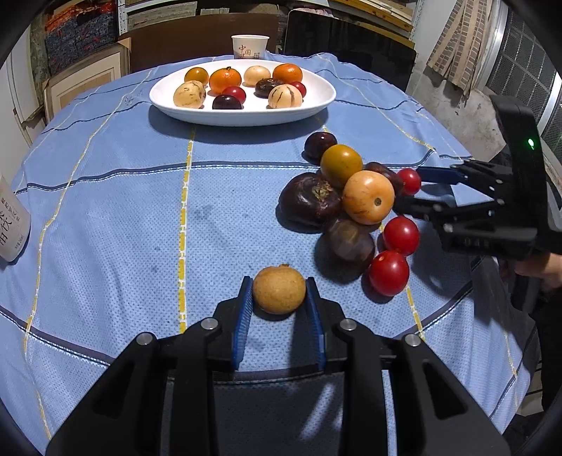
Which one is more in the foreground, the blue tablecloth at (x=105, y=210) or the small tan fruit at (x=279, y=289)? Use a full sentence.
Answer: Between the blue tablecloth at (x=105, y=210) and the small tan fruit at (x=279, y=289), the one closer to the camera is the small tan fruit.
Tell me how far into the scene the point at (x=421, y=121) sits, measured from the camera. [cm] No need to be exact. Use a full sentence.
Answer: Along the camera's viewing axis, the point at (x=421, y=121) is 33 cm out.
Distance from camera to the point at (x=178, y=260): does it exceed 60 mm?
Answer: Yes
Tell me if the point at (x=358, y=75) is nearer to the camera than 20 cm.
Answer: No
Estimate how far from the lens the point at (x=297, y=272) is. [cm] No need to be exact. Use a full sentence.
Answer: The z-distance from the camera to the point at (x=297, y=272) is 12 cm.
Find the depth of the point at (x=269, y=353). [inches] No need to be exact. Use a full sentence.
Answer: Relative to the camera, the point at (x=269, y=353) sits at a depth of 4 in.
